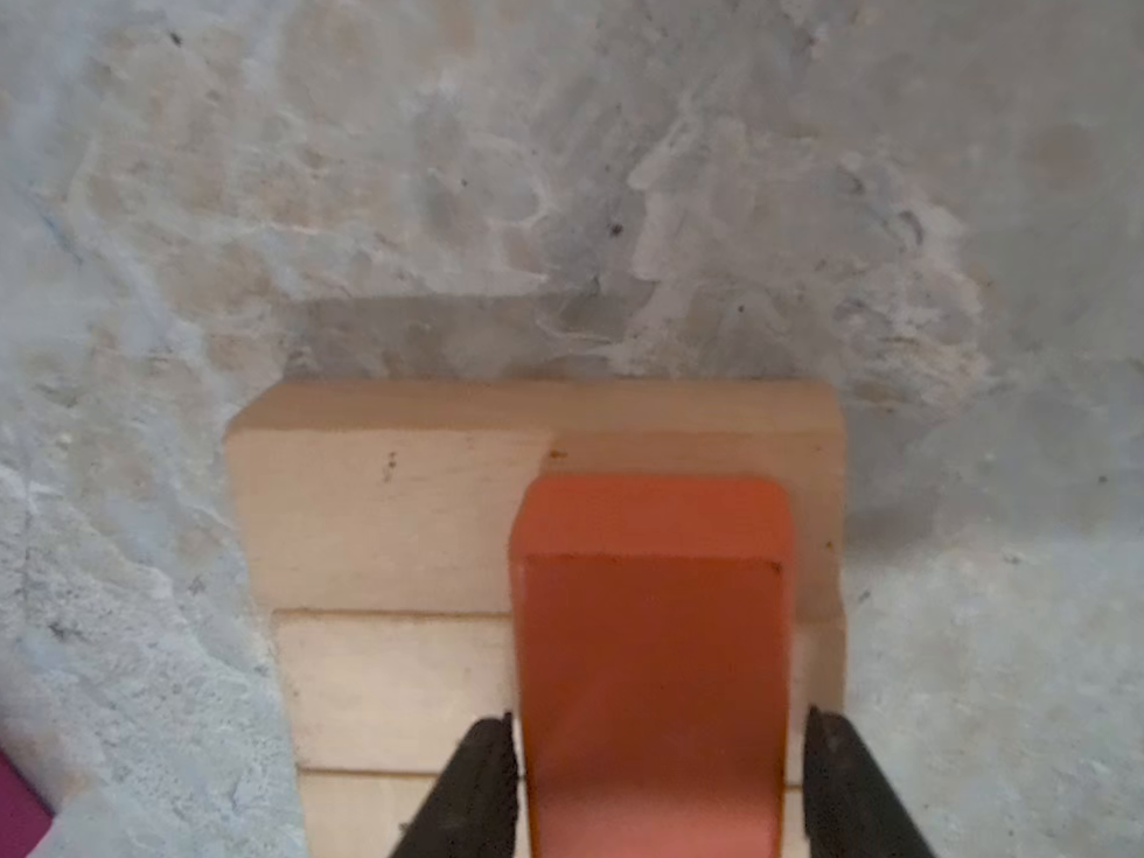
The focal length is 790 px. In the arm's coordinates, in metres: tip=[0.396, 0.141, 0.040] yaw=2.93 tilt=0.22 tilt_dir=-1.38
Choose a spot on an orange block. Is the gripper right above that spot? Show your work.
Orange block: pixel (653, 654)
Going straight down, the gripper lands at: (650, 765)
Error right in the picture ≈ 0.001 m
Error up in the picture ≈ 0.021 m
Picture right, in the arm's axes = (cos(yaw), sin(yaw)) = (cos(2.93), sin(2.93)) = (-0.978, 0.210)
Picture up, in the arm's axes = (-sin(yaw), cos(yaw)) = (-0.210, -0.978)
Move = error right × picture right + error up × picture up = 0.001 × (-0.978, 0.210) + 0.021 × (-0.210, -0.978) = (-0.005, -0.020) m
Target = tip + move = (0.396, 0.141) + (-0.005, -0.020) = (0.391, 0.121) m
Distance to move = √((-0.005)² + (-0.020)²) = 0.021 m
Lined up (within 0.02 m)? 0.021 ≥ 0.02, so no
